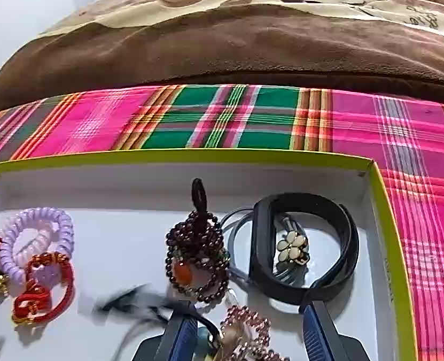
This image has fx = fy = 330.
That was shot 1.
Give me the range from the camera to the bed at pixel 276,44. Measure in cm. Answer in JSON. {"result_cm": 58.5}
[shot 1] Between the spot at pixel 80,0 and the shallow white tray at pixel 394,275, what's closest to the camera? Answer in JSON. {"result": "shallow white tray at pixel 394,275"}
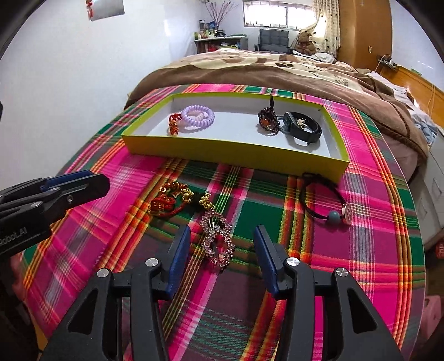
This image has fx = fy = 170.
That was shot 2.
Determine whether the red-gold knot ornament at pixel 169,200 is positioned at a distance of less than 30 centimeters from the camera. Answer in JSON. {"result": true}
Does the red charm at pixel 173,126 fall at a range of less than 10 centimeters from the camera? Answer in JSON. {"result": false}
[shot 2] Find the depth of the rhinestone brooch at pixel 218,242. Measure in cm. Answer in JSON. {"result_cm": 13.1}
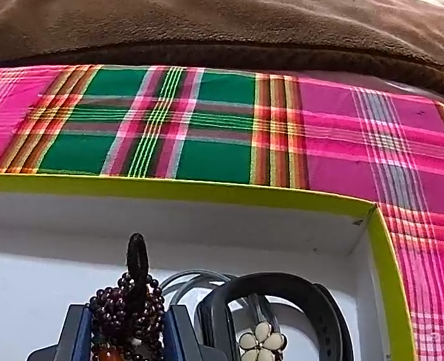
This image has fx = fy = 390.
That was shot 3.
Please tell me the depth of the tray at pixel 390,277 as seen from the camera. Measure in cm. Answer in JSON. {"result_cm": 12.8}
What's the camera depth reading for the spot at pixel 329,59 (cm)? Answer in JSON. {"result_cm": 52.5}
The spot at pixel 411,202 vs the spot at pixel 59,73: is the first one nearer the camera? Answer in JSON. {"result": true}
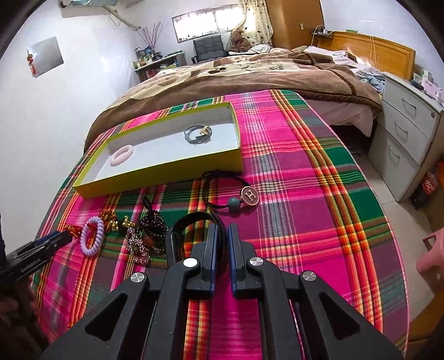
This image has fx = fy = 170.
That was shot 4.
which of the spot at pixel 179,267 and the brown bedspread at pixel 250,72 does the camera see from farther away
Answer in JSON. {"result": "brown bedspread at pixel 250,72"}
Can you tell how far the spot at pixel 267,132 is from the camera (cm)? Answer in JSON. {"result_cm": 24.6}
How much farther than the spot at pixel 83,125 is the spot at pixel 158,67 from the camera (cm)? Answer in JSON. {"result_cm": 88.6}
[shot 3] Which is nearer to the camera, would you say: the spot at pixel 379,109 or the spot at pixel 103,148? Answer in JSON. {"result": "spot at pixel 103,148"}
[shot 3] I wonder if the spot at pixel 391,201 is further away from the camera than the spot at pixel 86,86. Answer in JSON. {"result": false}
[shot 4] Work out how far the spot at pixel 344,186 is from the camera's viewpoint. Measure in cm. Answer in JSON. {"result_cm": 15.1}
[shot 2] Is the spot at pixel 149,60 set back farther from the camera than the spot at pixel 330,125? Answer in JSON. {"result": true}
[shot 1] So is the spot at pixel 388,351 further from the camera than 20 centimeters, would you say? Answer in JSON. {"result": false}
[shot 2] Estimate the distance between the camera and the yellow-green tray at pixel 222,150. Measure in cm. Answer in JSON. {"result_cm": 17.1}
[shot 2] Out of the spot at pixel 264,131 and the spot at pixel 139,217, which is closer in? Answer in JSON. {"result": "spot at pixel 139,217"}
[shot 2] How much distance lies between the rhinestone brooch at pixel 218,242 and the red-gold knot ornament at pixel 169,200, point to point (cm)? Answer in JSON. {"result_cm": 6.2}
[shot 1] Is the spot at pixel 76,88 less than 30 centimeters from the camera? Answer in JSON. {"result": false}
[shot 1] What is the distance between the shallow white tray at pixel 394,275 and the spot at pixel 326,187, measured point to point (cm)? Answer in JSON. {"result_cm": 7.0}
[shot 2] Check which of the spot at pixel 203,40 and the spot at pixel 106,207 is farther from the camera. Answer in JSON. {"result": "spot at pixel 203,40"}
